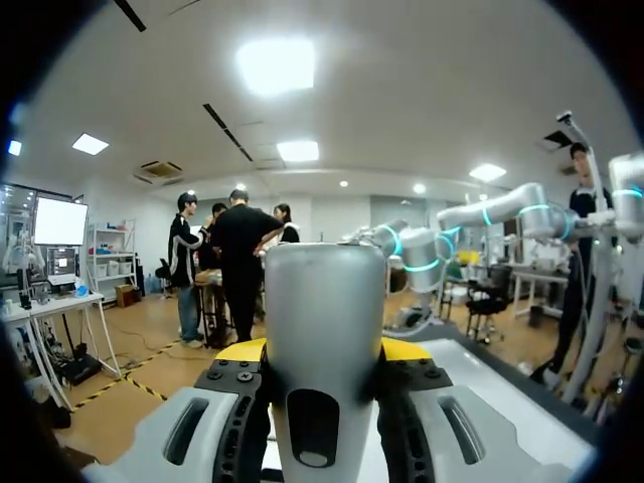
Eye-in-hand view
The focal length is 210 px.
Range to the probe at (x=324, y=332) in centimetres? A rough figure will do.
About 7 centimetres.
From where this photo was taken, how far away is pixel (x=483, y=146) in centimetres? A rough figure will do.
About 236 centimetres.
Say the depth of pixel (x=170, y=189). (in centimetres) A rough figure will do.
About 384 centimetres.
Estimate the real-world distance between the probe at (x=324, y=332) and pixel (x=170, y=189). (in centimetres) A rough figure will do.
About 542 centimetres.
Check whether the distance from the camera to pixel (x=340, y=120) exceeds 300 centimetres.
No.
